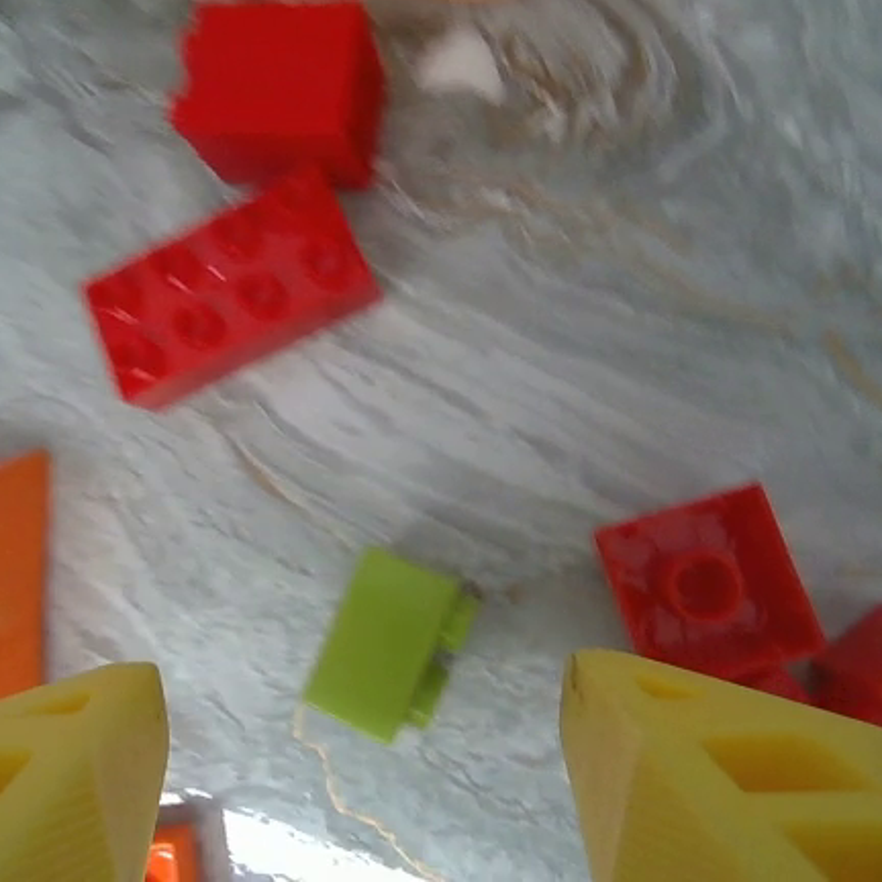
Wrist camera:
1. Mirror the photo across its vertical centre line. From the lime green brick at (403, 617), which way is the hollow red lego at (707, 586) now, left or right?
left
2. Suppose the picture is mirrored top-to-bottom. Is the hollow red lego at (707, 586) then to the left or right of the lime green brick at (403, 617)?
right
